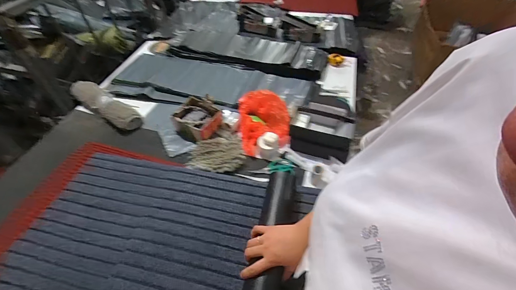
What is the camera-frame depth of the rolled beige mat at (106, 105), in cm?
107.1
